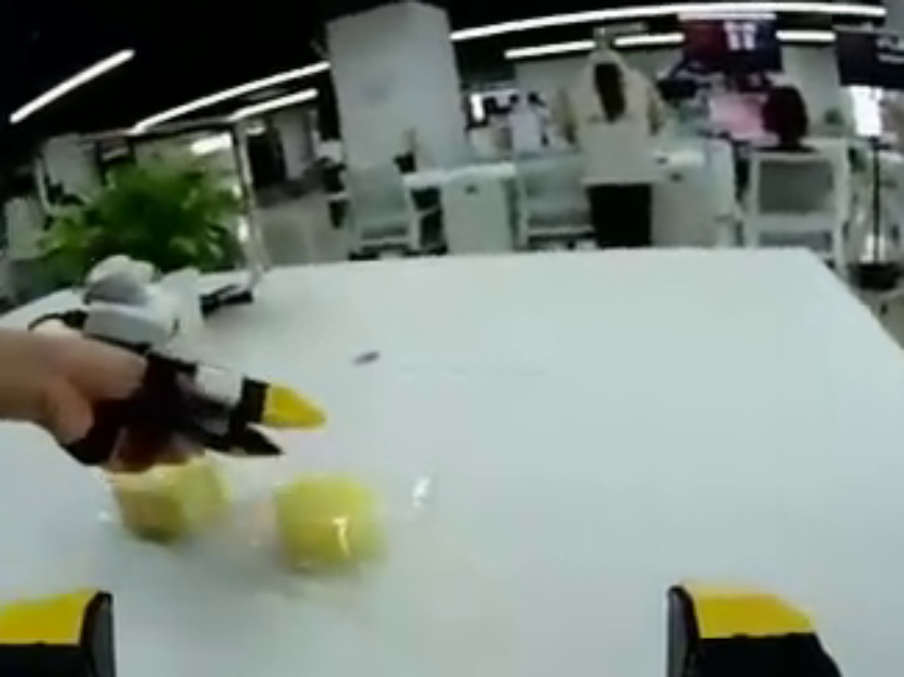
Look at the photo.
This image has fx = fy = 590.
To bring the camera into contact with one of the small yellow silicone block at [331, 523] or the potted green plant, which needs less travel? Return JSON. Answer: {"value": "the small yellow silicone block"}
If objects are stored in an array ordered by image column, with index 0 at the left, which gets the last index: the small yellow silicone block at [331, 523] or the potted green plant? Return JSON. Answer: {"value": "the small yellow silicone block"}
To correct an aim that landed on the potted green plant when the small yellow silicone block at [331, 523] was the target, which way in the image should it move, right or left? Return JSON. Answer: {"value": "right"}
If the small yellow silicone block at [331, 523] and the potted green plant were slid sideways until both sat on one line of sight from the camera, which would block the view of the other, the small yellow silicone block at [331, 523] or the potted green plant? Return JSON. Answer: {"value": "the small yellow silicone block"}
